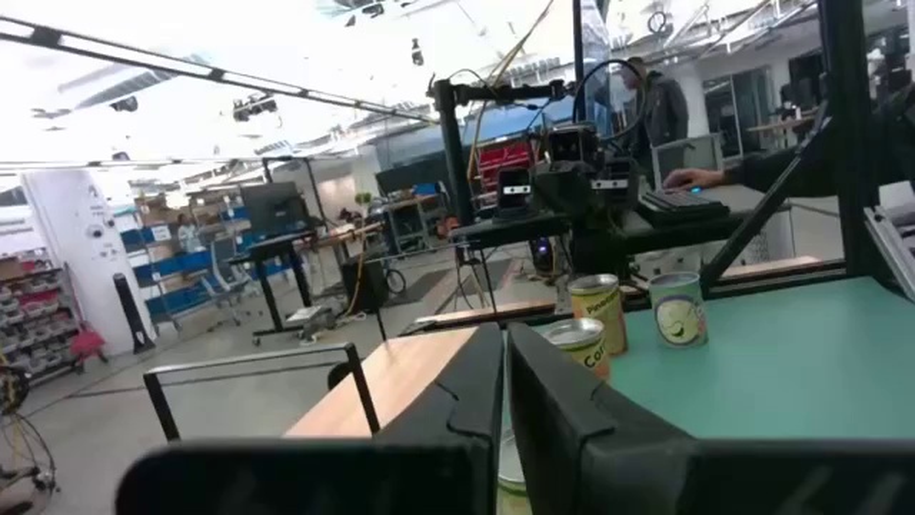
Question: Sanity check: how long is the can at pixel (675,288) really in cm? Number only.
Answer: 9.5

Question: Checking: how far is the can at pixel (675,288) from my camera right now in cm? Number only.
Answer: 57.0

